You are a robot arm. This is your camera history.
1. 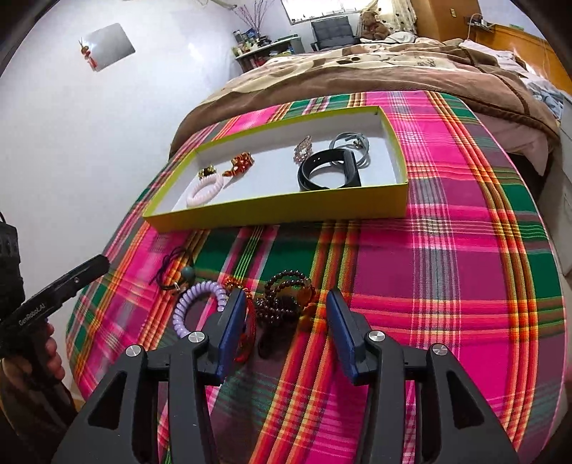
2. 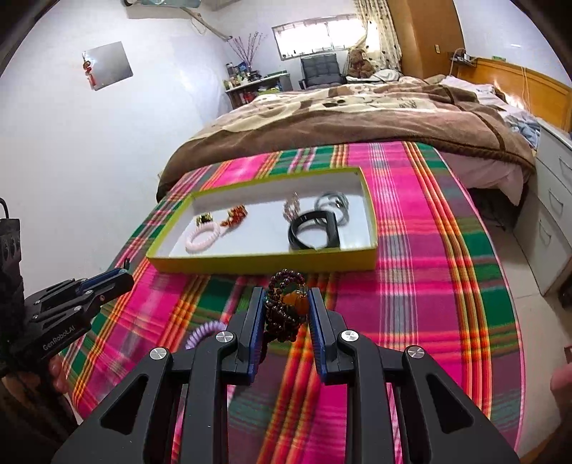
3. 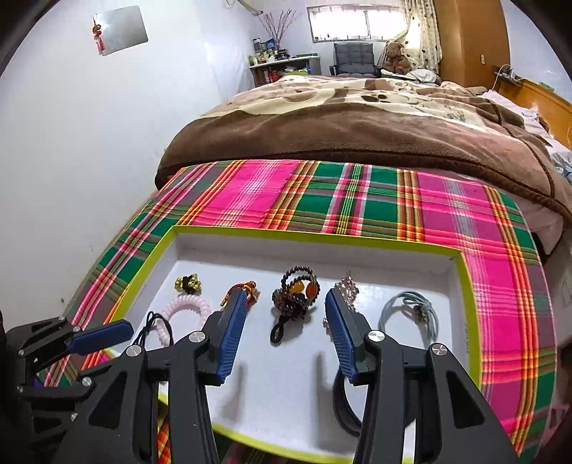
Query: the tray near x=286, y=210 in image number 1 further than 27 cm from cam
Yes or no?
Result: no
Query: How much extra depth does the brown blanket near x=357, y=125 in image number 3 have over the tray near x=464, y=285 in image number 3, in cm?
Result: approx. 43.2 cm
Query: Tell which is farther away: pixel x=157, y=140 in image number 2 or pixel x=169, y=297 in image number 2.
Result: pixel x=157, y=140 in image number 2
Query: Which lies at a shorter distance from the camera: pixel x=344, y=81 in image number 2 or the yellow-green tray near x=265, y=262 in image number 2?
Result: the yellow-green tray near x=265, y=262 in image number 2
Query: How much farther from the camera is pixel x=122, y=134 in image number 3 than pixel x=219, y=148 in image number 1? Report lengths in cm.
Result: 70.6 cm
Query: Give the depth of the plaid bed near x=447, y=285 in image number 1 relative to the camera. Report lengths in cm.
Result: approx. 10.8 cm
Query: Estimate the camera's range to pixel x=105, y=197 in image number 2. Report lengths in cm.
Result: approx. 109.7 cm
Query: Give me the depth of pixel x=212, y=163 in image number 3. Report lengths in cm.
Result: approx. 38.2 cm
